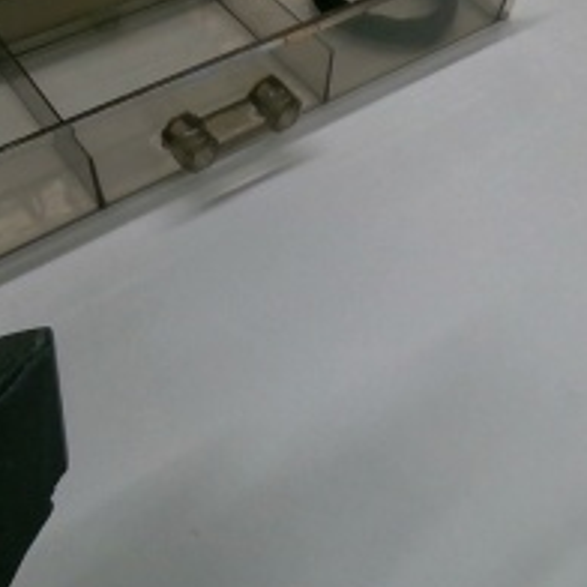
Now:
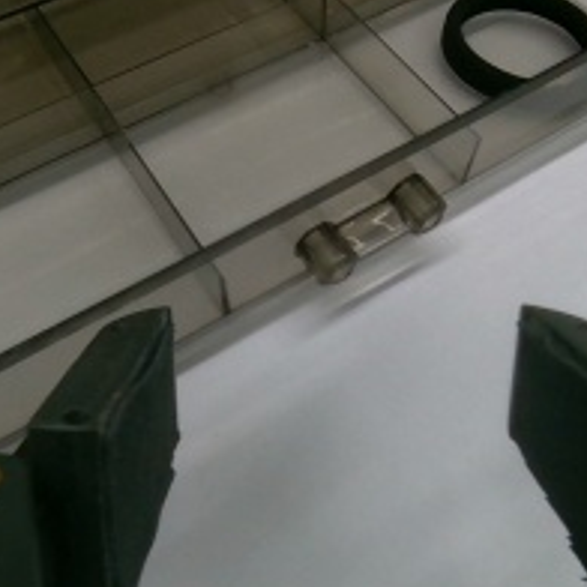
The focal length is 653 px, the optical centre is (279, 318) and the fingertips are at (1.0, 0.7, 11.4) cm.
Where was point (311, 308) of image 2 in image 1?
[183, 202]
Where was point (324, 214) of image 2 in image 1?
[186, 104]
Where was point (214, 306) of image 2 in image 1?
[89, 198]
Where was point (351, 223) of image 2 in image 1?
[215, 118]
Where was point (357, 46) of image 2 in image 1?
out of view
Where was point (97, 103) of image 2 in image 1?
out of view
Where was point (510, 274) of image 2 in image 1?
[367, 172]
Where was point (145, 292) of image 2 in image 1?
[6, 155]
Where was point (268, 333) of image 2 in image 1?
[140, 223]
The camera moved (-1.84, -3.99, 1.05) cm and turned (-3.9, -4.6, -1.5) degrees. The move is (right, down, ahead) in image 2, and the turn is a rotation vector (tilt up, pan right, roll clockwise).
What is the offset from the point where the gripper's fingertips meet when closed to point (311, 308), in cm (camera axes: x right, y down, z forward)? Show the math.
Same point in image 1: (183, 202)
Lens distortion: small
With the camera's turn undone = (183, 202) rotated by (3.9, 4.6, 1.5) degrees = (239, 155)
Shift in y = 155 − 308 = -153 px
Pixels from centre = 155 − 318 = -163 px
Depth = (focal length × move down − pixels from centre × move ahead) ÷ shift = (653 × (-3.99) − (-163) × 1.05) ÷ (-153) = (-2605.47 − (-171.15)) ÷ (-153) = -2434.32 ÷ (-153) = 15.9 cm
Right of the camera = (x − centre x) × depth ÷ focal length = (311 − 279) × 15.9 ÷ 653 = 0.8 cm
Down from the camera = (y − centre y) × depth ÷ focal length = (308 − 318) × 15.9 ÷ 653 = -0.2 cm
Offset = (right, down, depth) − fingertips = (0.8, -0.2, 15.9) − (1.0, 0.7, 11.4) = (-0.2, -0.9, 4.5) cm
Between the fingers? no
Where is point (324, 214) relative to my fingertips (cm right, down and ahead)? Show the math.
Same point in image 1: (186, 104)
Lens distortion: small
With the camera's turn undone = (186, 104) rotated by (3.9, 4.6, 1.5) degrees = (244, 54)
Shift in y = 54 − 214 = -160 px
Pixels from centre = 54 − 318 = -264 px
Depth = (focal length × move down − pixels from centre × move ahead) ÷ shift = (653 × (-3.99) − (-264) × 1.05) ÷ (-160) = (-2605.47 − (-277.2)) ÷ (-160) = -2328.27 ÷ (-160) = 14.6 cm
Right of the camera = (x − centre x) × depth ÷ focal length = (324 − 279) × 14.6 ÷ 653 = 1.0 cm
Down from the camera = (y − centre y) × depth ÷ focal length = (214 − 318) × 14.6 ÷ 653 = -2.3 cm
Offset = (right, down, depth) − fingertips = (1.0, -2.3, 14.6) − (1.0, 0.7, 11.4) = (0.0, -3.0, 3.2) cm
Between the fingers? no
